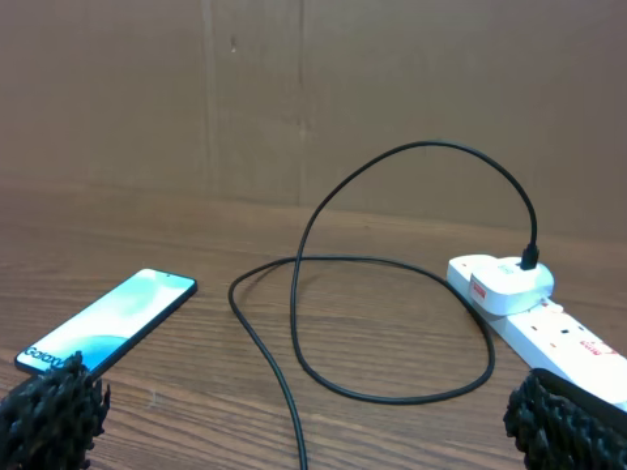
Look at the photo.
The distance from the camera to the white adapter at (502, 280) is 38 cm.
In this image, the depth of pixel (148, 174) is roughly 70 cm.
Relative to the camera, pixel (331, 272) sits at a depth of 49 cm.
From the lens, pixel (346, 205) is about 64 cm away.
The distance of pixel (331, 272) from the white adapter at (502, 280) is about 18 cm.
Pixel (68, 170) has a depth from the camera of 74 cm.
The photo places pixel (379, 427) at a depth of 30 cm.
